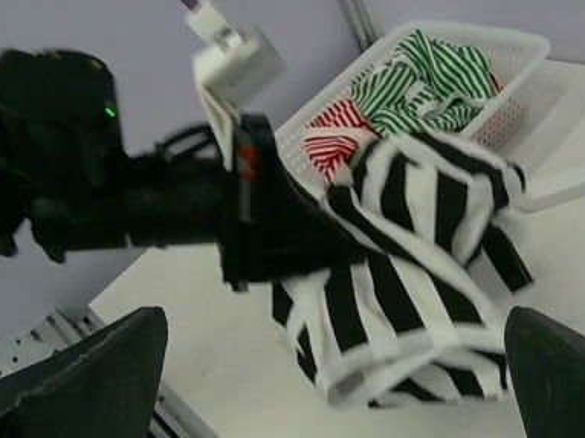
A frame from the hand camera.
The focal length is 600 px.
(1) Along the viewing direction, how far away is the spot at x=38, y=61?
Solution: 31 cm from the camera.
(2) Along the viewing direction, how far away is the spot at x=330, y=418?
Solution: 61 cm from the camera.
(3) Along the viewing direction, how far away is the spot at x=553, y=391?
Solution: 11 cm from the camera.
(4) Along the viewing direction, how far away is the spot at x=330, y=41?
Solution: 112 cm from the camera.
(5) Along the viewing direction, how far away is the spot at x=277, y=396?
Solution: 66 cm from the camera.
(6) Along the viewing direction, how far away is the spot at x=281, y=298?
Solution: 41 cm from the camera.
